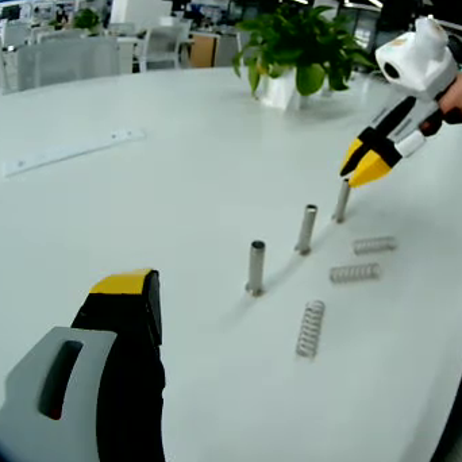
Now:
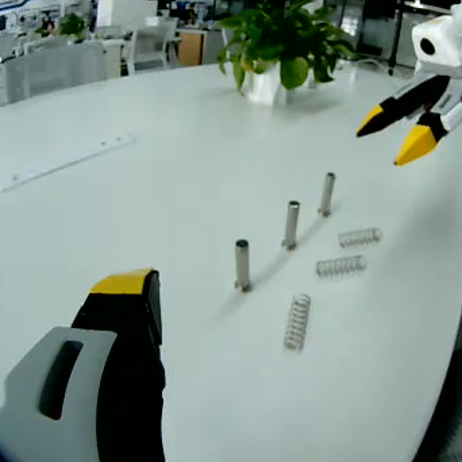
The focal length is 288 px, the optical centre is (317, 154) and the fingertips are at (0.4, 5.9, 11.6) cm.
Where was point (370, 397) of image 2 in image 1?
[383, 407]
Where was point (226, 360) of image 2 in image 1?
[234, 365]
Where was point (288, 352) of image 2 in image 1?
[300, 359]
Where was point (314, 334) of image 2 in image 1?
[326, 342]
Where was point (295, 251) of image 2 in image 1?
[308, 257]
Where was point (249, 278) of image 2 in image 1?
[262, 282]
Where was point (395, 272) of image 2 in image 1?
[409, 281]
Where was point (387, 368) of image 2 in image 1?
[400, 377]
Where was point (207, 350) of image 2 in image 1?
[214, 354]
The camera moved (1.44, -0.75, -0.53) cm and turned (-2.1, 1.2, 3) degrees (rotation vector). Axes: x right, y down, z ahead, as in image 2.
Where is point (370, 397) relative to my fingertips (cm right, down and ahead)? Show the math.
Match in image 1: (383, 407)
Lens distortion: too large to triangulate
Estimated depth ≈ 15.6 cm
Right of the camera ≈ 4.0 cm
Down from the camera ≈ 18.4 cm
From the fingertips = (right, down, depth) - fingertips = (4.0, 18.4, 15.6) - (0.4, 5.9, 11.6) = (3.6, 12.5, 4.0) cm
Between the fingers? no
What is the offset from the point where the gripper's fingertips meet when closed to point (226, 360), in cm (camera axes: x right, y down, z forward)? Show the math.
Match in image 1: (234, 365)
Lens distortion: too large to triangulate
Estimated depth ≈ 17.1 cm
Right of the camera ≈ -7.1 cm
Down from the camera ≈ 15.8 cm
From the fingertips = (right, down, depth) - fingertips = (-7.1, 15.8, 17.1) - (0.4, 5.9, 11.6) = (-7.5, 9.9, 5.5) cm
Between the fingers? no
